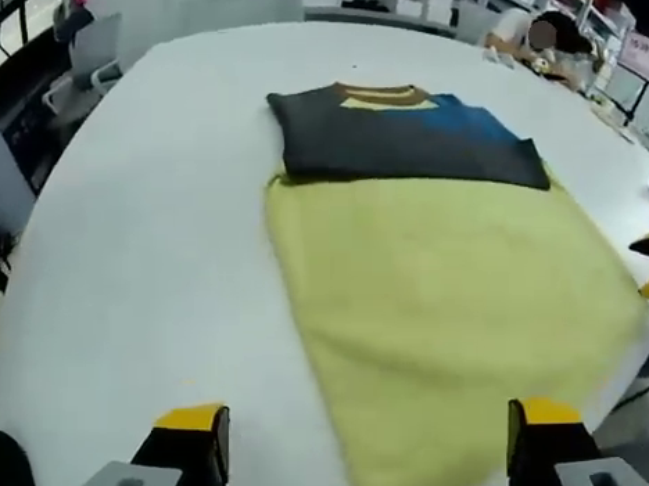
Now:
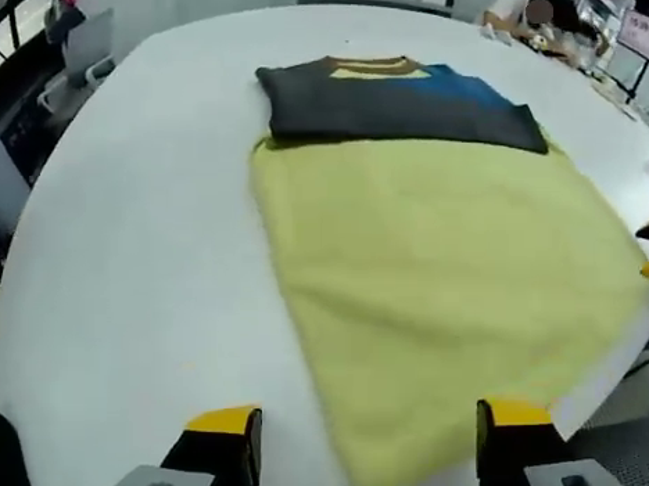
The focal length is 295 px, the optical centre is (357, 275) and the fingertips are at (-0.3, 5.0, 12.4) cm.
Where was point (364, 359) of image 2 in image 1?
[374, 399]
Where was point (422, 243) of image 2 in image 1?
[429, 287]
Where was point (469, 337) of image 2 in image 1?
[470, 376]
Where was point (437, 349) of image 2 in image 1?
[440, 390]
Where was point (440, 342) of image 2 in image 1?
[442, 382]
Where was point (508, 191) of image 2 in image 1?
[510, 233]
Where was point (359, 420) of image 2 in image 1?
[369, 454]
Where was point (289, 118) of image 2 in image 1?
[302, 153]
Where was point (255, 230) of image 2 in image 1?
[271, 270]
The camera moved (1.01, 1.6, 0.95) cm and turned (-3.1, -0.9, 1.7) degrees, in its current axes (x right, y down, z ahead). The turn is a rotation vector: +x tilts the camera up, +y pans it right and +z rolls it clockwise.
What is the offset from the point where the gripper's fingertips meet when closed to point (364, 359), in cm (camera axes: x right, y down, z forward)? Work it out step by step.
Same point in image 1: (374, 399)
Lens distortion: too large to triangulate
Depth ≈ 13.8 cm
Right of the camera = (x − centre x) × depth ÷ focal length = (364 − 357) × 13.8 ÷ 295 = 0.3 cm
Down from the camera = (y − centre y) × depth ÷ focal length = (359 − 275) × 13.8 ÷ 295 = 3.9 cm
Offset = (right, down, depth) − fingertips = (0.3, 3.9, 13.8) − (-0.3, 5.0, 12.4) = (0.6, -1.1, 1.4) cm
Between the fingers? maybe
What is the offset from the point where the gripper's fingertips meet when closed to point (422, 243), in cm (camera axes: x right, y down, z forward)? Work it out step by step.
Same point in image 1: (429, 287)
Lens distortion: small
Without the rotation = (429, 287) rotated by (3.1, 0.9, -1.7) degrees = (434, 269)
Shift in y = 269 − 243 = 26 px
Pixels from centre = 269 − 275 = -6 px
Depth = (focal length × move down − pixels from centre × move ahead) ÷ shift = (295 × 1.6 − (-6) × 0.95) ÷ 26 = (472 − (-5.7)) ÷ 26 = 477.7 ÷ 26 = 18.4 cm
Right of the camera = (x − centre x) × depth ÷ focal length = (422 − 357) × 18.4 ÷ 295 = 4.1 cm
Down from the camera = (y − centre y) × depth ÷ focal length = (243 − 275) × 18.4 ÷ 295 = -2.0 cm
Offset = (right, down, depth) − fingertips = (4.1, -2.0, 18.4) − (-0.3, 5.0, 12.4) = (4.4, -7.0, 6.0) cm
Between the fingers? no
